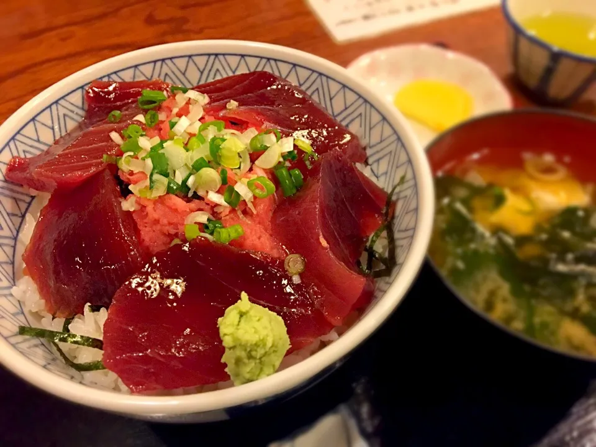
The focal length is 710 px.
Which has more distance from the camera: the raw tuna slice at <194, 310> or the white ceramic plate? -> The white ceramic plate lies farther out.
Does the raw tuna slice at <194, 310> measure less than 2.4 centimetres from side to side? -> no
